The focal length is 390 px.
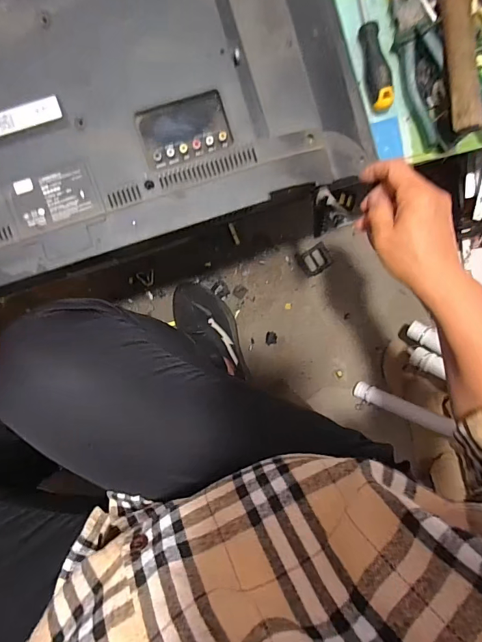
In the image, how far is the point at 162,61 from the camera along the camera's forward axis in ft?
1.25

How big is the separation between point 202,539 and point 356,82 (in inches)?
19.78

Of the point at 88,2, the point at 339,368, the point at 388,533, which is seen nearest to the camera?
the point at 388,533

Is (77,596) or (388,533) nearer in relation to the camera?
(388,533)

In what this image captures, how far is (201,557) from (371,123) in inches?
19.63

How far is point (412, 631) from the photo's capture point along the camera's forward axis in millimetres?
168

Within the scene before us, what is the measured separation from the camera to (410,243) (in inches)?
13.63

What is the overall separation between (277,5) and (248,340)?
20.95 inches

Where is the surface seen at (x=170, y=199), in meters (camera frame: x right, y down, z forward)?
(-0.071, -0.121, 0.381)

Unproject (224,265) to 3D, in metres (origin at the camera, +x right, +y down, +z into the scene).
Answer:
(-0.033, -0.111, 0.765)

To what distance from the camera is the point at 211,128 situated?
15.54 inches

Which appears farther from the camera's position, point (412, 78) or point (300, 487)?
point (412, 78)

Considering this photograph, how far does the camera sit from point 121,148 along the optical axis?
386 millimetres

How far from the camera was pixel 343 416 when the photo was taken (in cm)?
81.7

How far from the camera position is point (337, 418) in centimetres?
81.6

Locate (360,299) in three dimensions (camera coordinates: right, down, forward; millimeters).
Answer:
(243, -45, 803)

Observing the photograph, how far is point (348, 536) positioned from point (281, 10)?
0.48m

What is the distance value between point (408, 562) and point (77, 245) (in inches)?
14.15

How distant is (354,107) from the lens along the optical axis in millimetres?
460

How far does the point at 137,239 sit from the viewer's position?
38.0 cm

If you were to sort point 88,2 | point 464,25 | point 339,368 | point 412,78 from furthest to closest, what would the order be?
point 339,368 → point 412,78 → point 464,25 → point 88,2

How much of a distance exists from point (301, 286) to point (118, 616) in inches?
25.58

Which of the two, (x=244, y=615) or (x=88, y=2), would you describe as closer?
(x=244, y=615)
